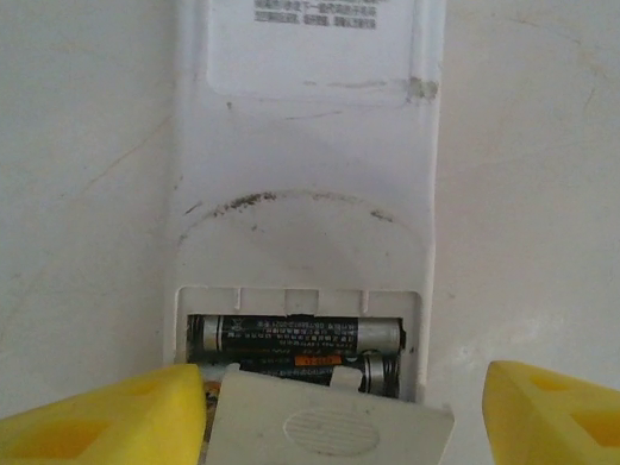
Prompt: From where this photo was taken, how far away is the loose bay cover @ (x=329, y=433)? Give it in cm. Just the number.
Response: 9.3

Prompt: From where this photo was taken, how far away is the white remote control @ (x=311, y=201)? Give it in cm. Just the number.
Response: 9.5

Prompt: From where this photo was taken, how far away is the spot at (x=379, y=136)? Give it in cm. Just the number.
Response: 9.5

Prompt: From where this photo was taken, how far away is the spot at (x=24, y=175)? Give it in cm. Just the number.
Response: 10.3

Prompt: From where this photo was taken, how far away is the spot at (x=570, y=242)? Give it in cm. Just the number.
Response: 12.2

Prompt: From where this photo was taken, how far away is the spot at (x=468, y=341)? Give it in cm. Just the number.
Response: 12.1

